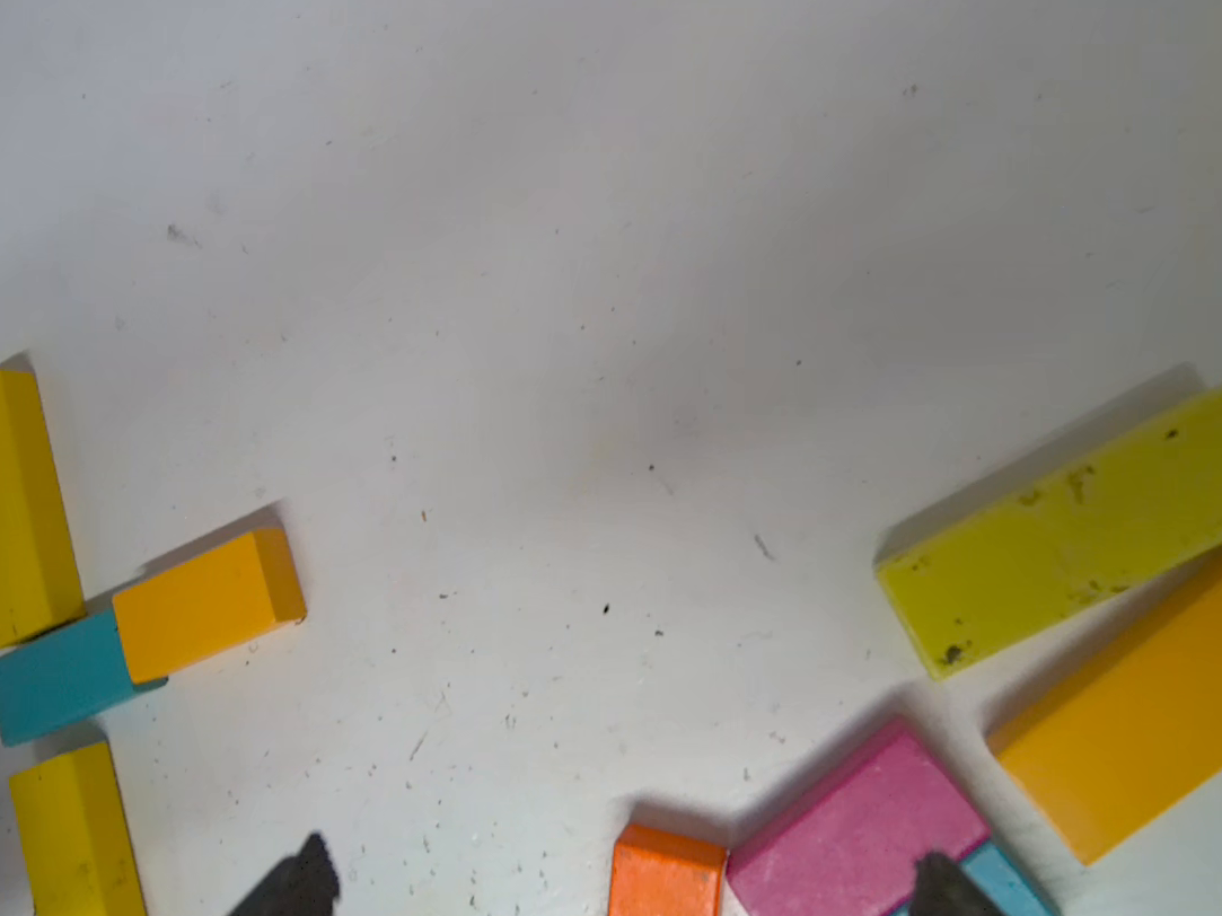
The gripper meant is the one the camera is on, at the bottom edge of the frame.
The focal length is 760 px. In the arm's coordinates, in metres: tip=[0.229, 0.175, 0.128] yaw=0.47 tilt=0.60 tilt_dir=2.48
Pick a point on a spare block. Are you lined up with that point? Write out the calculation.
Spare block: pixel (1205, 684)
Going straight down, the gripper lands at: (721, 694)
Gap right in the picture ≈ 0.110 m
Gap up in the picture ≈ 0.010 m
Picture right, in the arm's axes = (cos(yaw), sin(yaw)) = (cos(0.47), sin(0.47)) = (0.892, 0.453)
Picture up, in the arm's axes = (-sin(yaw), cos(yaw)) = (-0.453, 0.892)
Move = gap right × picture right + gap up × picture up = 0.110 × (0.892, 0.453) + 0.010 × (-0.453, 0.892) = (0.094, 0.059) m
New position = tip + move = (0.229, 0.175) + (0.094, 0.059) = (0.323, 0.234) m
Length of the move = √(0.094² + 0.059²) = 0.111 m
Lined up (within 0.02 m)? 0.111 ≥ 0.02, so no
